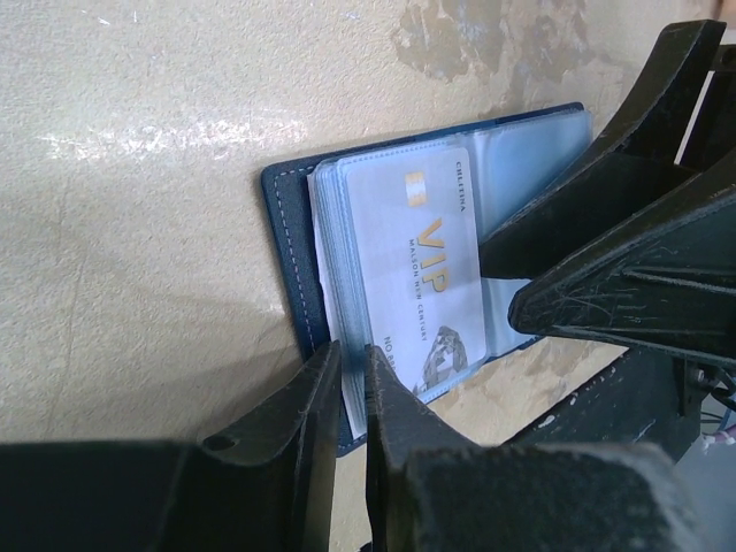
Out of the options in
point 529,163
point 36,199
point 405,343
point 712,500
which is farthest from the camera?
point 529,163

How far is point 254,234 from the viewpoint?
0.434 ft

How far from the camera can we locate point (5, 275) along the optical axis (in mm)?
99

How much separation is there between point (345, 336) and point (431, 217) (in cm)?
5.1

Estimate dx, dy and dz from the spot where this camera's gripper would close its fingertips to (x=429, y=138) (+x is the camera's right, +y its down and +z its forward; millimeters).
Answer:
(28, -77, 17)

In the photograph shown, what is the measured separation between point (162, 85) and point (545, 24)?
0.171 meters

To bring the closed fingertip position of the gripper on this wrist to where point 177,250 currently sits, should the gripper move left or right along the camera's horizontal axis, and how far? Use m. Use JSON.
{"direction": "left", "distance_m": 0.045}

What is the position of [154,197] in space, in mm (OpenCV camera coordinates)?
(-57, -21, 115)

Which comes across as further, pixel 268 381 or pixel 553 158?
pixel 553 158

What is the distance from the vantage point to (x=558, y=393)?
24.9 centimetres

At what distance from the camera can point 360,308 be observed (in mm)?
146

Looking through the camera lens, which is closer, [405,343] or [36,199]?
[36,199]

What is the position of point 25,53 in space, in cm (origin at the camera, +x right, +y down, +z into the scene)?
(-7.6, -4.9, 9.6)

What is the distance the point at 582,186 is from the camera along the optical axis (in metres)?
0.170

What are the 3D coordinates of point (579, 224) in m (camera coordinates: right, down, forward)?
(0.080, -0.022, 0.176)

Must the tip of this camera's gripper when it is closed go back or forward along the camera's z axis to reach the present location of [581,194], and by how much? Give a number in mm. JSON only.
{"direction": "forward", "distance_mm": 23}

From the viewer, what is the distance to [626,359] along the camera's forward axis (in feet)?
0.954

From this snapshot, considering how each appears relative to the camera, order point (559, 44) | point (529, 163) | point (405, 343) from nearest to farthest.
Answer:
point (405, 343), point (529, 163), point (559, 44)

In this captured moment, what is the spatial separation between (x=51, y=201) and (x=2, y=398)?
4.6 centimetres

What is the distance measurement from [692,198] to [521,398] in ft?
0.441

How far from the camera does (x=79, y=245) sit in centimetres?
10.7

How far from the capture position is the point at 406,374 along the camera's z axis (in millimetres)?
113

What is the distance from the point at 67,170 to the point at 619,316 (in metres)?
0.157

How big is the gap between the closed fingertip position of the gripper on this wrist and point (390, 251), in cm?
3.6

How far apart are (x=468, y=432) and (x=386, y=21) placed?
13.6 cm

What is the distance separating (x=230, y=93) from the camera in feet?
0.404

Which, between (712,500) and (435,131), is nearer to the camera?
(712,500)
